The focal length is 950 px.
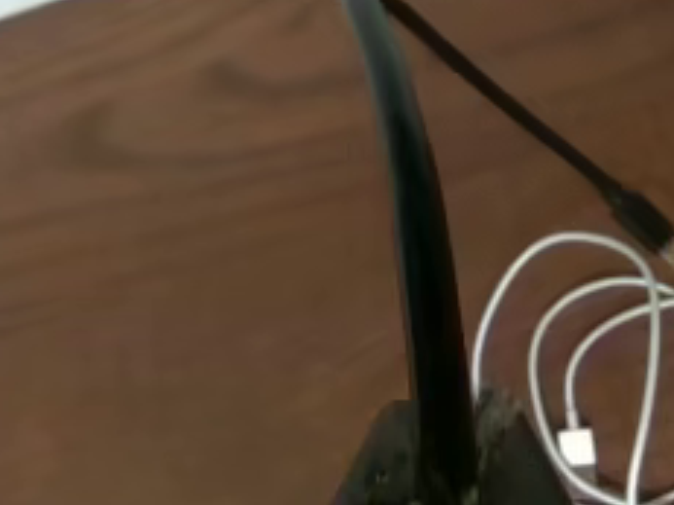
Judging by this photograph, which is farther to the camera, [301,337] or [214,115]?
[214,115]

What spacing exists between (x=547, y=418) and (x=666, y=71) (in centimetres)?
16.5

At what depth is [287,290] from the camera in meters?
0.429

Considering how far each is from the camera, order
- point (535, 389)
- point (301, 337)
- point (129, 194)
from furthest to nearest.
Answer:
point (129, 194) → point (301, 337) → point (535, 389)

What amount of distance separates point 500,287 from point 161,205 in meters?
0.163

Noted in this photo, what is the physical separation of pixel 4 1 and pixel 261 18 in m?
0.131

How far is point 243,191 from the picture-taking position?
446 millimetres

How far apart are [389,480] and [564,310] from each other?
335 millimetres

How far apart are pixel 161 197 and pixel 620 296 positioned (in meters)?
0.214

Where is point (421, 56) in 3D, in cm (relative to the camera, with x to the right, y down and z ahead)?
(4.1, -9.3, 44.4)

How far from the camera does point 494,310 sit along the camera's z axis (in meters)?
0.407

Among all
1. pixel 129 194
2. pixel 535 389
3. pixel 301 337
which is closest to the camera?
pixel 535 389

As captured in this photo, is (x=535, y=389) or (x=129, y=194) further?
(x=129, y=194)

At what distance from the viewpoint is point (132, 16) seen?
481 millimetres

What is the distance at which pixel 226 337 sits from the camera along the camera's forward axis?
0.430m

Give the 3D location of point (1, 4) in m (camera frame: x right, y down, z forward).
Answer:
(-0.168, -0.126, 0.483)

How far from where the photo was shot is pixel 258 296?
1.415 feet

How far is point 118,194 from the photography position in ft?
1.506

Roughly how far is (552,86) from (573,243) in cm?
7.5

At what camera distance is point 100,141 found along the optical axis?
46.8cm

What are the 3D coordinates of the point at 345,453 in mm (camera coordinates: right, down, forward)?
(5, 83, 406)

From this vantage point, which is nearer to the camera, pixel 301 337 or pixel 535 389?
pixel 535 389

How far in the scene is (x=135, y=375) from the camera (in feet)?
1.426
